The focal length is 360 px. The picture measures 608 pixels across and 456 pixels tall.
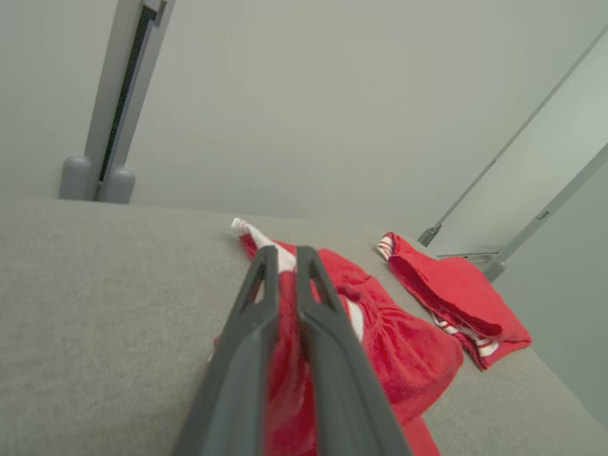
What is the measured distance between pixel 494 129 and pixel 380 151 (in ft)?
1.37

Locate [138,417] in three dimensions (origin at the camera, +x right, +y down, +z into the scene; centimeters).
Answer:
(-8.6, 9.9, 18.2)

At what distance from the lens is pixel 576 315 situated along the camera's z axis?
975mm

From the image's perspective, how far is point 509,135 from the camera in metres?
1.12

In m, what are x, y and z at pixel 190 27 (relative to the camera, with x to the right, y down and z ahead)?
(-0.162, -0.287, 0.506)

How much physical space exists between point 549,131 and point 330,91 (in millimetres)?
835

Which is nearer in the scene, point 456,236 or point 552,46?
point 552,46

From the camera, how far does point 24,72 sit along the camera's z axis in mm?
453

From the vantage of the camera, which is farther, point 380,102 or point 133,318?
point 380,102

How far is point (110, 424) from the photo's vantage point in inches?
6.82

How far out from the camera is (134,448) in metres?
0.17

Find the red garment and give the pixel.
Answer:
[396, 347]

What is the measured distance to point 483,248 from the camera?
56.42 inches

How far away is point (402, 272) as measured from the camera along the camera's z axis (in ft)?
1.56

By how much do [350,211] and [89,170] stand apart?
63.8cm

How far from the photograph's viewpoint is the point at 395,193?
1.03 meters

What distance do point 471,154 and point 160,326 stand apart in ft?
3.52

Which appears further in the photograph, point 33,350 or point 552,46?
point 552,46
